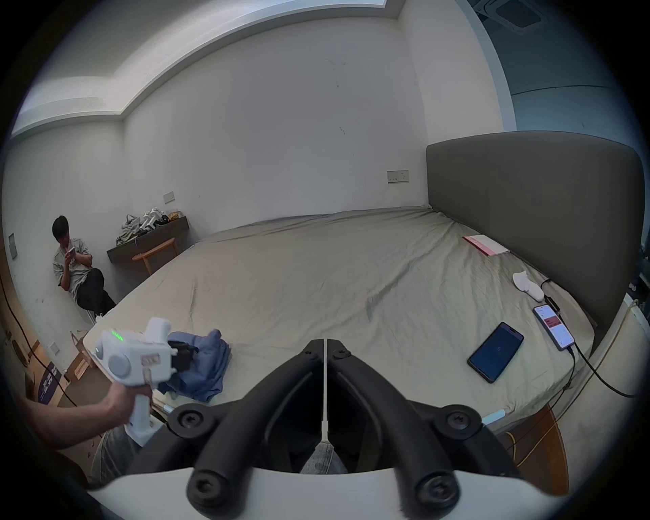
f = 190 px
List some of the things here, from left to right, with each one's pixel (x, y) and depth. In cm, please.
- blue folded cloth: [203, 381]; 27.4 cm
- white wall socket: [402, 176]; 134.1 cm
- pink notebook: [489, 246]; 63.3 cm

